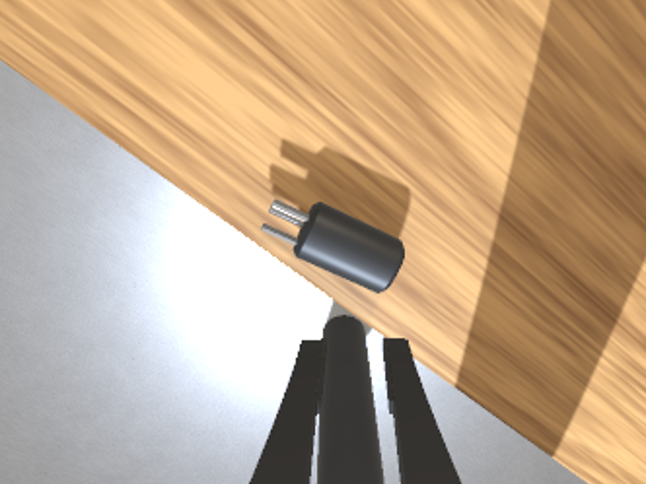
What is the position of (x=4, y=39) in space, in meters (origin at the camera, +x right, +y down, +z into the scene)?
(-0.133, -0.084, 0.228)

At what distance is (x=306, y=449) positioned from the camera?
0.360 ft

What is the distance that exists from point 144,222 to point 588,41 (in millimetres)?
854

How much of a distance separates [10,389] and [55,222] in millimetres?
395

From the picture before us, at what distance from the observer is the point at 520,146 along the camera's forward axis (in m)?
0.237

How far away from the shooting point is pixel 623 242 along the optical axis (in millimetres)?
252

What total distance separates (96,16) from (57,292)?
90.0cm

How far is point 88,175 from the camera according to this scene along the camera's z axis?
3.033 feet

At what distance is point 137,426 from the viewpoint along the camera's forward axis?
1104 mm

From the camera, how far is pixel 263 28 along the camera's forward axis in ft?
0.733

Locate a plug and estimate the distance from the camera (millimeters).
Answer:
(341, 245), 227 millimeters

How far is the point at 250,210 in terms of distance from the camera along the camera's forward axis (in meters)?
0.250

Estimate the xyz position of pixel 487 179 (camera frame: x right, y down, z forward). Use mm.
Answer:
(81, -30, 243)

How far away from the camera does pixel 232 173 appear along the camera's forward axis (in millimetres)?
244
